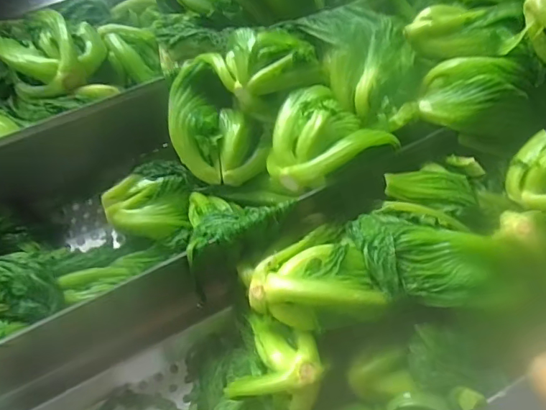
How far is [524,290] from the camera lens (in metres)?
0.474

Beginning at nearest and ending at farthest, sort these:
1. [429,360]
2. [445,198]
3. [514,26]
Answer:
[429,360] → [445,198] → [514,26]

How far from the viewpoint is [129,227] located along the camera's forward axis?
0.607 m

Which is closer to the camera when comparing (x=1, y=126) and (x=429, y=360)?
(x=429, y=360)

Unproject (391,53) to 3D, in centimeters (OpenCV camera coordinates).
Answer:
(15.4, -19.6, 59.4)

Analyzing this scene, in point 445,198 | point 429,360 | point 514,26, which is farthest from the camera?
point 514,26

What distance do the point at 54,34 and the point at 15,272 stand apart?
1.088 ft

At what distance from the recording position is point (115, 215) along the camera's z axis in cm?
60.6

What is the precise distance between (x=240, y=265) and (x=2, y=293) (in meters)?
0.283

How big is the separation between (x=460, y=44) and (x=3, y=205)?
2.162 ft

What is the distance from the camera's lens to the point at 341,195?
0.595 meters

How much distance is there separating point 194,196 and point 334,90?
234mm

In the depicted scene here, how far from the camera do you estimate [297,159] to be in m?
0.548

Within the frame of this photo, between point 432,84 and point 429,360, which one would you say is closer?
point 429,360

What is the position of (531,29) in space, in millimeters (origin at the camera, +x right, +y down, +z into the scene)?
(313, -213, 555)

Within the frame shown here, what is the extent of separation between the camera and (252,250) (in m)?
0.531

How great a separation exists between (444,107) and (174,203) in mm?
372

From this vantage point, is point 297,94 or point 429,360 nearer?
point 429,360

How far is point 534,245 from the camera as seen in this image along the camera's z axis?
48.4cm

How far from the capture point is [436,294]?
0.472 metres

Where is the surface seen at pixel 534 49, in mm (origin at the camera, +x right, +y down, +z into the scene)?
(323, -192, 568)

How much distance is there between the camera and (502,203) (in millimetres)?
568

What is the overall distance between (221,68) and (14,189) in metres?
0.340
